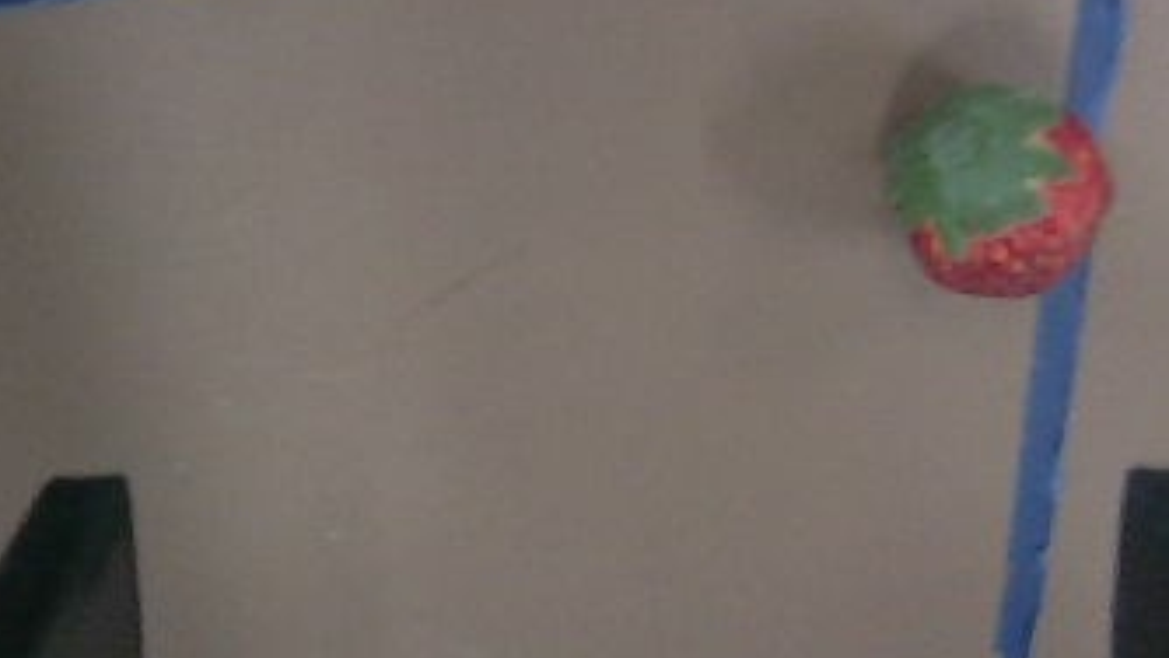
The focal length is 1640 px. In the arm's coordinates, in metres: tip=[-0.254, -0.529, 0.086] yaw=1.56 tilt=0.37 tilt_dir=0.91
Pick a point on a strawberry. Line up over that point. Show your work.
Strawberry: pixel (1002, 187)
Spot straight below the gripper: (415, 158)
Offset right in the image ≈ 0.080 m
Offset up in the image ≈ -0.006 m
Image right, in the arm's axes = (cos(yaw), sin(yaw)) = (cos(1.56), sin(1.56)) = (0.011, 1.000)
Image up, in the arm's axes = (-sin(yaw), cos(yaw)) = (-1.000, 0.011)
Move = offset right × image right + offset up × image up = 0.080 × (0.011, 1.000) + (-0.006) × (-1.000, 0.011) = (0.007, 0.080) m
New position = tip + move = (-0.254, -0.529) + (0.007, 0.080) = (-0.247, -0.449) m
Distance to move = √(0.007² + 0.080²) = 0.080 m
Already lined up (within 0.02 m)? 0.080 ≥ 0.02, so no
